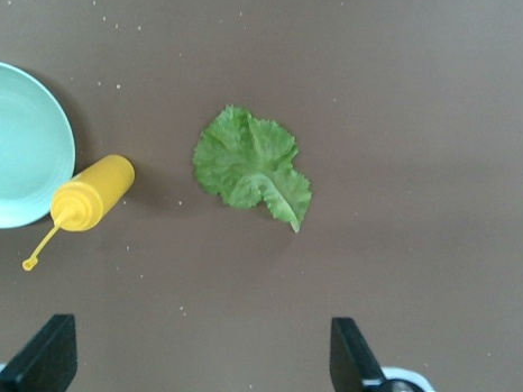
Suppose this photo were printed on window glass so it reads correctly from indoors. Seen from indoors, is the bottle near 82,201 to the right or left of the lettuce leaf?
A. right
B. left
B. left
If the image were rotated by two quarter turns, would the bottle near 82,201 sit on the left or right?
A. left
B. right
B. right
